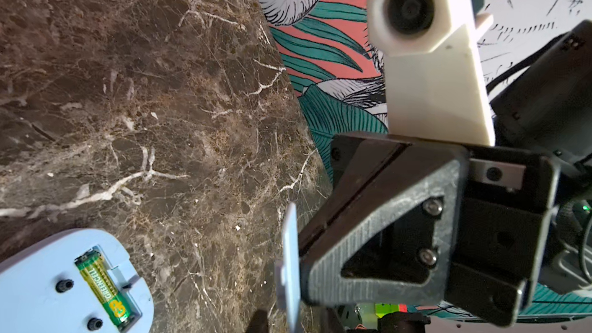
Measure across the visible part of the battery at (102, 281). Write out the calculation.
Actual size ~ 5.6 cm
Endpoints: (85, 253), (130, 324)
Size in the image = sqrt((130 - 85)**2 + (324 - 253)**2) = 84 px
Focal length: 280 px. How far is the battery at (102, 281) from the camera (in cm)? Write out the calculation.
Depth = focal length * actual size / size in the image = 280 * 5.6 / 84 = 18.7 cm
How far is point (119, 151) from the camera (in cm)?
25.8
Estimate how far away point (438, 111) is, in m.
0.133
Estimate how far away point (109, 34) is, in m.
0.282
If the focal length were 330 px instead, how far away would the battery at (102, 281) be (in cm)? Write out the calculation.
Depth = focal length * actual size / size in the image = 330 * 5.6 / 84 = 22.0 cm
